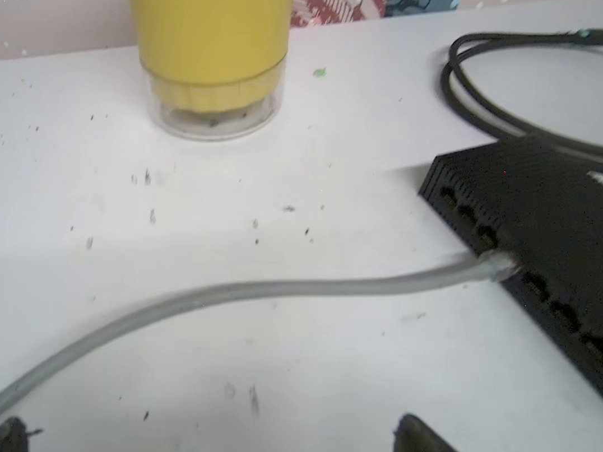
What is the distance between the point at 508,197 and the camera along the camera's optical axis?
0.217 m

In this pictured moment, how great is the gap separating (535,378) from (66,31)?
485 mm

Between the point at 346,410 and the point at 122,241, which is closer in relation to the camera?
the point at 346,410

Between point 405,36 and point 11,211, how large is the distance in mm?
392

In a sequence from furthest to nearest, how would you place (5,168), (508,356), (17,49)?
(17,49) → (5,168) → (508,356)

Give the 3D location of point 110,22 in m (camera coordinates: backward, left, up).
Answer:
(-0.387, 0.217, 0.219)

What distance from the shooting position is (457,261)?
223 millimetres

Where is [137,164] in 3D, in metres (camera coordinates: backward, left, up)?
(-0.248, 0.116, 0.041)

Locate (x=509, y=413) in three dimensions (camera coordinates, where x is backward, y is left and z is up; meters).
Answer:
(-0.174, -0.077, -0.068)

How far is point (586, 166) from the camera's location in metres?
0.281

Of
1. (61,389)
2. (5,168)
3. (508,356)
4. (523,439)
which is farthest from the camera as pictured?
(5,168)

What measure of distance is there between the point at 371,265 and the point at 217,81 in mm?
140

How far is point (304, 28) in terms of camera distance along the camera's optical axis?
16.51 inches

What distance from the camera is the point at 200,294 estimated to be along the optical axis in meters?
0.187

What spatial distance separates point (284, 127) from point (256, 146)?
3.1 cm

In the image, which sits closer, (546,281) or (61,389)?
(61,389)

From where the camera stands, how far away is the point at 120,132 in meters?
0.272

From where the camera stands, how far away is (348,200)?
0.246 m

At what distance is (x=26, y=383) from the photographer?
0.475ft

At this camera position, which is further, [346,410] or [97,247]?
[97,247]

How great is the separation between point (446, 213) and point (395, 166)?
4.9 cm

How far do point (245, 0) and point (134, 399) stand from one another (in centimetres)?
20.3

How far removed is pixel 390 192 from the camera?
0.835 ft
